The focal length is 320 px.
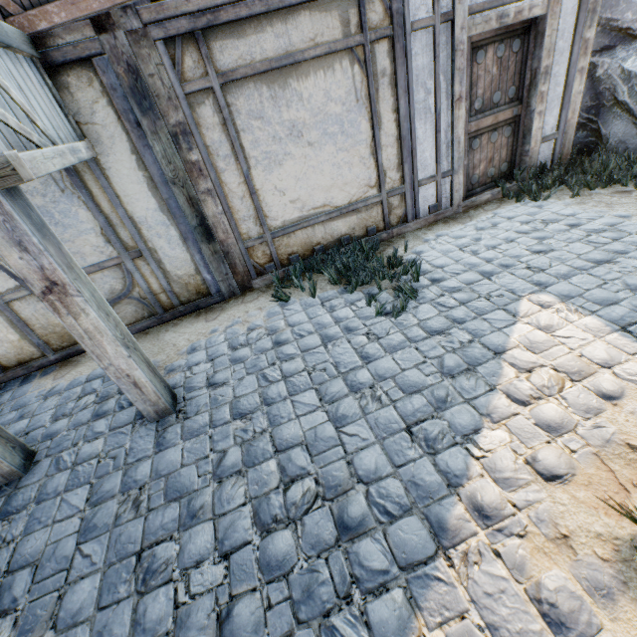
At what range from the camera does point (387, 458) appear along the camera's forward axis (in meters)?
2.22

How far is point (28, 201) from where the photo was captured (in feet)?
6.82

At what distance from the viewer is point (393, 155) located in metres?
4.40

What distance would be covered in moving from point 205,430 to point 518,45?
20.1 feet

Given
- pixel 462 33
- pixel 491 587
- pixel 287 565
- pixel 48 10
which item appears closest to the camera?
pixel 491 587

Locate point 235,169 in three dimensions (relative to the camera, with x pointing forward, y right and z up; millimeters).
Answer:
(3881, -1013, 1813)

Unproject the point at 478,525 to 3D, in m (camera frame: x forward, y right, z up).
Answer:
(1.80, 0.90, -1.17)

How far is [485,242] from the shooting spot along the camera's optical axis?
4.23 metres

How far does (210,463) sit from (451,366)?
2135 millimetres

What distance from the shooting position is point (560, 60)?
14.6ft

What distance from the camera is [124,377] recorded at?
2.70 meters

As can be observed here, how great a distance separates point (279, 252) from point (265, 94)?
187 centimetres

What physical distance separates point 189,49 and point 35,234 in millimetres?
2538

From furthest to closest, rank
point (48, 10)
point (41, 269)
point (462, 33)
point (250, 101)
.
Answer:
point (462, 33)
point (250, 101)
point (48, 10)
point (41, 269)

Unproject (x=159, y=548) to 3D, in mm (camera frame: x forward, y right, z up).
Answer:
(2100, -1047, -1519)

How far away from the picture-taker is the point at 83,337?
2426mm

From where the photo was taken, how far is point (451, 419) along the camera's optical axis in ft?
7.68

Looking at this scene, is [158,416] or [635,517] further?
[158,416]

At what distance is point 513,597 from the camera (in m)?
1.54

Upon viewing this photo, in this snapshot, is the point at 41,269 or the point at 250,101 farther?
the point at 250,101

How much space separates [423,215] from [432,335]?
270 centimetres

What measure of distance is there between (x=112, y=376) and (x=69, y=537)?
1.16 metres

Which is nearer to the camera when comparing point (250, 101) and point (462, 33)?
point (250, 101)
